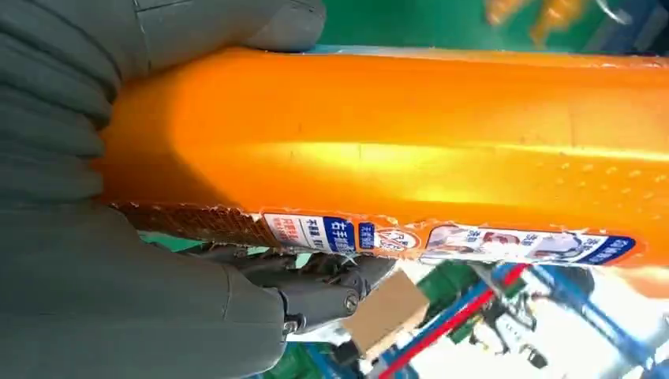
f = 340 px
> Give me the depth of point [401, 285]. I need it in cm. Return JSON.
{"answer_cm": 91.7}
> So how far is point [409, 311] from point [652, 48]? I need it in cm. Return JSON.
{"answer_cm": 71.2}
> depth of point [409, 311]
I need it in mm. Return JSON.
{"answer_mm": 885}
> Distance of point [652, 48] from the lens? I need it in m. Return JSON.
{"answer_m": 0.534}
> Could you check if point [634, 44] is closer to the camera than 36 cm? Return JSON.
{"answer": false}
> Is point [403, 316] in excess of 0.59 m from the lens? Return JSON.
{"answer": true}
